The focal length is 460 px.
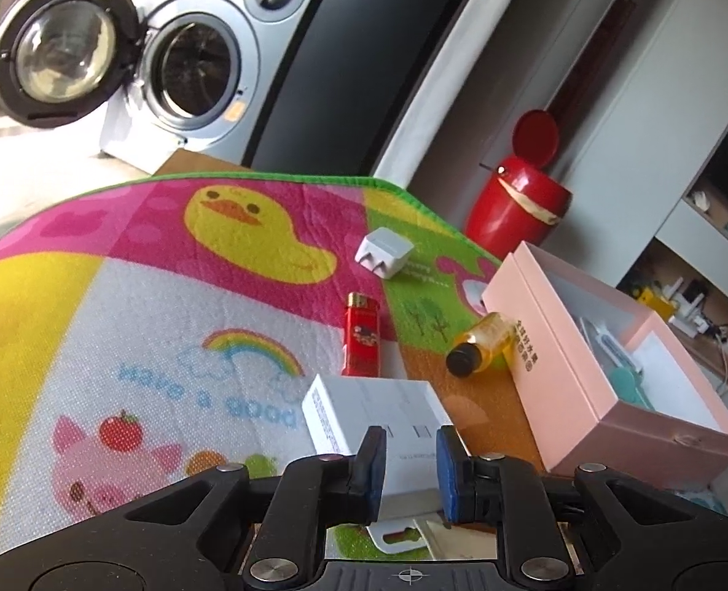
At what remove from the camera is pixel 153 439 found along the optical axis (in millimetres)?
169

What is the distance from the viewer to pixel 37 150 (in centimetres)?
128.2

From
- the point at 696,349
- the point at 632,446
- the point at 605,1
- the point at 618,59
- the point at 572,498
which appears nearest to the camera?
the point at 572,498

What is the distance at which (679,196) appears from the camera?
4.806 feet

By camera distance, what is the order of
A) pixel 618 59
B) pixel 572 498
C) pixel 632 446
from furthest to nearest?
1. pixel 618 59
2. pixel 632 446
3. pixel 572 498

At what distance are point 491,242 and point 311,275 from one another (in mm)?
1088

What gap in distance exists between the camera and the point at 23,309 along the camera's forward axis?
190 millimetres

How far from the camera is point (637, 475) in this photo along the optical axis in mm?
269

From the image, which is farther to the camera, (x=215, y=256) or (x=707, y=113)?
(x=707, y=113)

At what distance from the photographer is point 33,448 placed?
13.8 cm

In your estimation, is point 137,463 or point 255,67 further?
point 255,67

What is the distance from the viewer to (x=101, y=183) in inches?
51.04

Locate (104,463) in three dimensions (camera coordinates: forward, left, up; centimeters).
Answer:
(15.0, 10.3, -6.3)

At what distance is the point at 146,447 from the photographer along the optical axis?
0.165 m

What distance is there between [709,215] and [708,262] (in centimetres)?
20.5

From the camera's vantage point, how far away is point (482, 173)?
1.452 metres

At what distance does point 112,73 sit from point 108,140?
0.260 meters

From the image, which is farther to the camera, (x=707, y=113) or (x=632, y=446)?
(x=707, y=113)

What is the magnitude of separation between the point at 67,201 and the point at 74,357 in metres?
0.180

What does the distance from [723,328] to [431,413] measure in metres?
2.555

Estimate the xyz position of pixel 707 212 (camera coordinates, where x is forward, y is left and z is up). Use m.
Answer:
(1.530, -1.437, 0.382)

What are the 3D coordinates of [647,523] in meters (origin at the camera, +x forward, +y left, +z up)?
(0.068, -0.054, -0.044)

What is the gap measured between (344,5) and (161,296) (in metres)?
1.146
